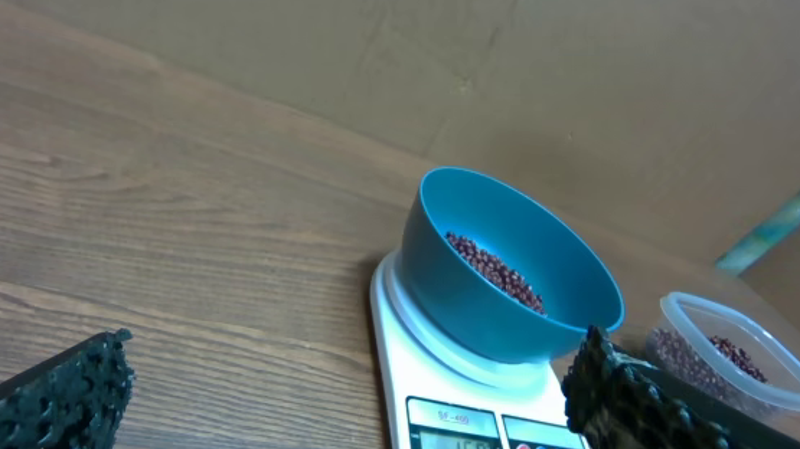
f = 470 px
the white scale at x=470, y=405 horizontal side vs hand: right
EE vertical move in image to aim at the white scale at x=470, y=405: down
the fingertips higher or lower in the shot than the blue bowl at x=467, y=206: lower
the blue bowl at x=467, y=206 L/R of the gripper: right
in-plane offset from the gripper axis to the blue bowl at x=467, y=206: right: 9.6 cm, down: 12.0 cm
